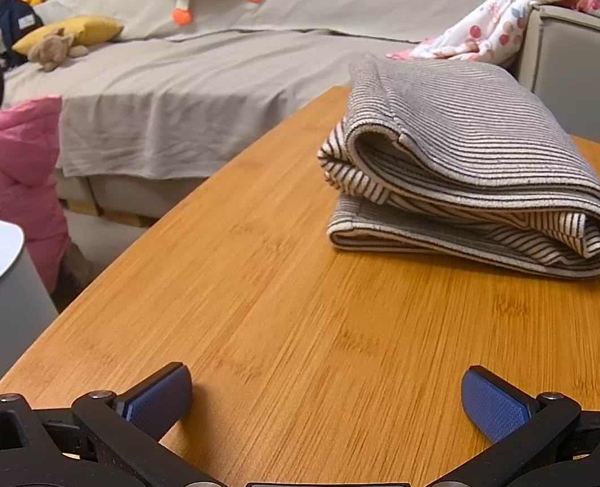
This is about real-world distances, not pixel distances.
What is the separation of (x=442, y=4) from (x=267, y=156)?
3.500 ft

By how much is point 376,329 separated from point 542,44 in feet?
2.044

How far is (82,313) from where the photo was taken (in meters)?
0.187

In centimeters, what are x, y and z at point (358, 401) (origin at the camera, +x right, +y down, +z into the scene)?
(2.2, 5.9, 14.8)

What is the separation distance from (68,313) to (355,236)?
0.154 metres

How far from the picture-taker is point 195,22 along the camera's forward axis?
132.7cm

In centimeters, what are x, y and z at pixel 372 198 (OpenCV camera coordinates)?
(3.6, -2.3, 21.0)

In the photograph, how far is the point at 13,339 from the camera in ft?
1.326

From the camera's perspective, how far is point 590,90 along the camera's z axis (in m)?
0.534

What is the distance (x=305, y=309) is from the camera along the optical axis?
18.7 cm

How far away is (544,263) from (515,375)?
7.2cm

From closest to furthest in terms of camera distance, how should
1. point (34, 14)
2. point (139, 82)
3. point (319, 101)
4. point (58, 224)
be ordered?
point (319, 101)
point (58, 224)
point (139, 82)
point (34, 14)

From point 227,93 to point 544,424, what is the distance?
805 mm

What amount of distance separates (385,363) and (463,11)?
121.5cm

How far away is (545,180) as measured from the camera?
0.572 feet

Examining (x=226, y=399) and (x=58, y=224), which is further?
(x=58, y=224)

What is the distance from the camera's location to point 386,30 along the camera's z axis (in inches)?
44.93

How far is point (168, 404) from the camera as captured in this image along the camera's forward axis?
11.8 cm

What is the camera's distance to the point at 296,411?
145 mm

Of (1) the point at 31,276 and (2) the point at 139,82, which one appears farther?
(2) the point at 139,82

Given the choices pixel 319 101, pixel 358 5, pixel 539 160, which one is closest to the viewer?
pixel 539 160

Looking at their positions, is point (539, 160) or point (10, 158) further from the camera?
point (10, 158)

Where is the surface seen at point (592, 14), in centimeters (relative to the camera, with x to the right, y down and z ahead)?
(52.4, -43.4, 54.3)
